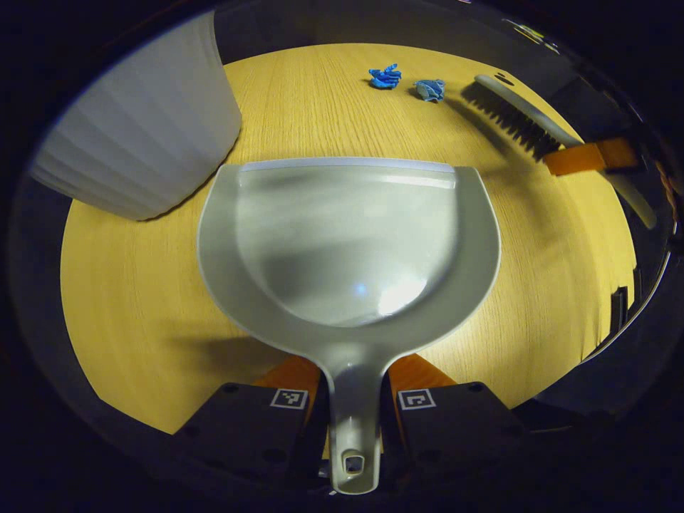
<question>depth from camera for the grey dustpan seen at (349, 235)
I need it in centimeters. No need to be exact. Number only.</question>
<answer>16</answer>
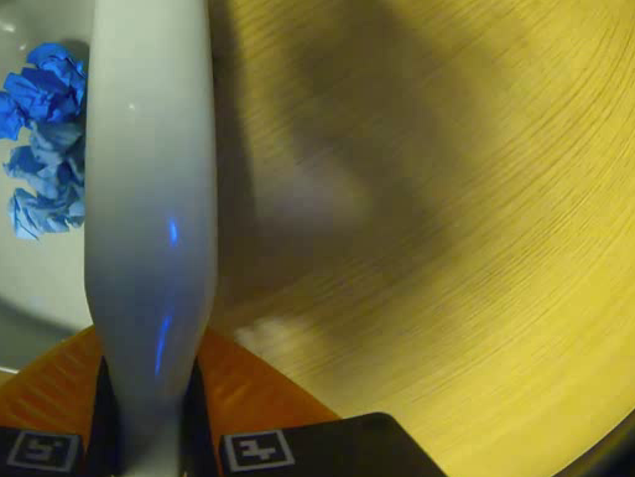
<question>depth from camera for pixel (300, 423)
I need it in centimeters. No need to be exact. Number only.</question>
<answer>9</answer>
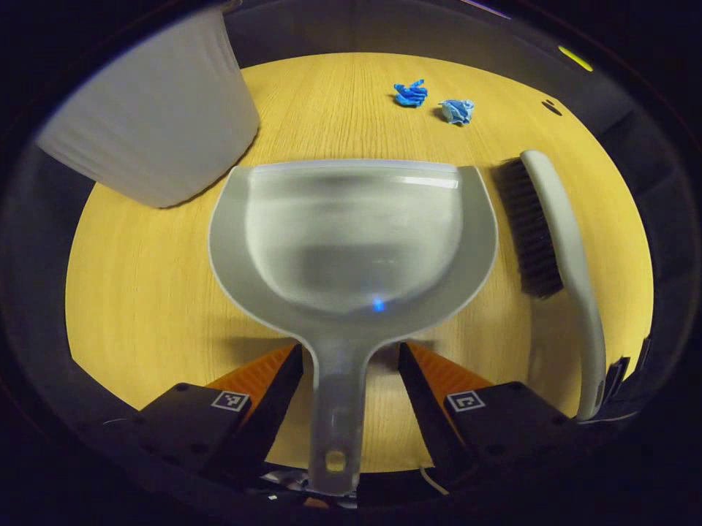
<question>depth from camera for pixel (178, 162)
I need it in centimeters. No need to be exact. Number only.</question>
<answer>14</answer>
